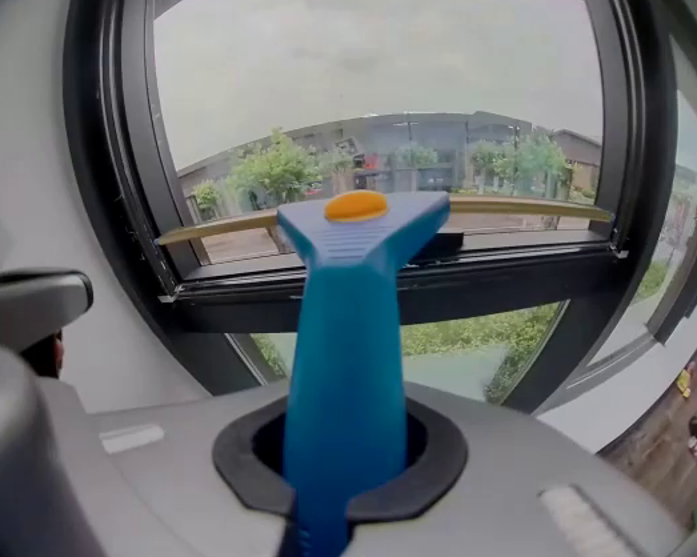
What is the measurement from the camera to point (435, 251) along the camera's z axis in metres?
0.257

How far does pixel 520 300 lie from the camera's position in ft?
0.861

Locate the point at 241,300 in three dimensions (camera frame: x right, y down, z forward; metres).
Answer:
(-0.159, 0.033, 0.281)

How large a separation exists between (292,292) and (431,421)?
23.9cm

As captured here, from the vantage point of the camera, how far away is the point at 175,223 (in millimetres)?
270

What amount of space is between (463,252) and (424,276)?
2.62 inches

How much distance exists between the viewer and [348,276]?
6.9 centimetres

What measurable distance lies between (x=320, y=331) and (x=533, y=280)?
340mm

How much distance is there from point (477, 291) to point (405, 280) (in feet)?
0.361

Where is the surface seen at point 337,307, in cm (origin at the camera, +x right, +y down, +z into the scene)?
(-0.3, 0.9, 6.4)

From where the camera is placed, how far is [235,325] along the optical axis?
1.028 ft

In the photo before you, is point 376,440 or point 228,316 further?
point 228,316

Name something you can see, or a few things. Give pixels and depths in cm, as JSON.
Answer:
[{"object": "blue plastic squeegee", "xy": [351, 325], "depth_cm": 6.1}]

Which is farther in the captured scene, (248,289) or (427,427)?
(248,289)

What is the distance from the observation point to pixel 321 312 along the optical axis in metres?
0.065

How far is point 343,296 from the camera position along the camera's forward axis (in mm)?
66

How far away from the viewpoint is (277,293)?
27.4cm
